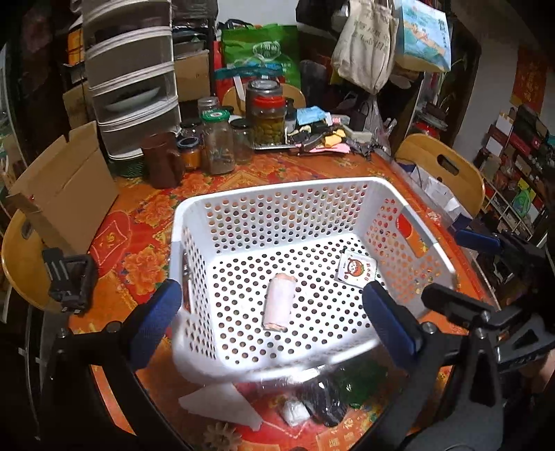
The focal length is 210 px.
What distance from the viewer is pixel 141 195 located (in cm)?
44.0

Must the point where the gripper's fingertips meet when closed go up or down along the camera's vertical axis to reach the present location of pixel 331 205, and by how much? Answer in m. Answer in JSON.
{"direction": "up", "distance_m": 0.056}

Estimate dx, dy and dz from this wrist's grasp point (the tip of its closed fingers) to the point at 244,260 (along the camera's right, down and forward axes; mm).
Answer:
(-43, 29, 197)

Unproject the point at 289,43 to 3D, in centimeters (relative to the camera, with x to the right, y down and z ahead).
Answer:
(8.3, -84.6, 76.7)

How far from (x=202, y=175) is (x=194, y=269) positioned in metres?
0.31

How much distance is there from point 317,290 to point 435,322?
0.23 meters

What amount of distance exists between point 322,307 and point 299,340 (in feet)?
0.19

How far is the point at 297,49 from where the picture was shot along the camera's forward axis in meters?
0.82

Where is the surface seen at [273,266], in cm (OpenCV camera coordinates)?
(0.2, 7.3, 32.3)

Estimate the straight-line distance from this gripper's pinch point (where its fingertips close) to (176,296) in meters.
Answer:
0.06

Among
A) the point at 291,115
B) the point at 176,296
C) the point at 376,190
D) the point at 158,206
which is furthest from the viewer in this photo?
the point at 291,115

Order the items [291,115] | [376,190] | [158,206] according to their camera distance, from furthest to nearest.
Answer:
[291,115], [158,206], [376,190]

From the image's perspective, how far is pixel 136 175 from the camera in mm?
485

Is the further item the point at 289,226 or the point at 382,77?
the point at 382,77

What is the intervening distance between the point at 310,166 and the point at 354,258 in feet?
0.99

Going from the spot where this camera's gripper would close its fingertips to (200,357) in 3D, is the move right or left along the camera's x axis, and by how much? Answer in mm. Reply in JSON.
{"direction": "left", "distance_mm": 65}

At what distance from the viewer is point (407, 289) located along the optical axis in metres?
0.26

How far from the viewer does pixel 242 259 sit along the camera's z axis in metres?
0.33

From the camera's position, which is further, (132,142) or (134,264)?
(132,142)

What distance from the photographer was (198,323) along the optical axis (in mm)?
197

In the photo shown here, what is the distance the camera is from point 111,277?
0.958 feet

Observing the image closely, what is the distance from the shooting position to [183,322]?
0.15 meters

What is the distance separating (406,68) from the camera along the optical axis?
573 mm

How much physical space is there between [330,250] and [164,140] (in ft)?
1.33

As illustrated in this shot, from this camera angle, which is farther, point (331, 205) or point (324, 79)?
point (324, 79)

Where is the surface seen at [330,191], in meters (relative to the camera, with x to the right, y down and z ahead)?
(0.086, -0.041, 0.305)

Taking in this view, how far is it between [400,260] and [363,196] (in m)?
0.12
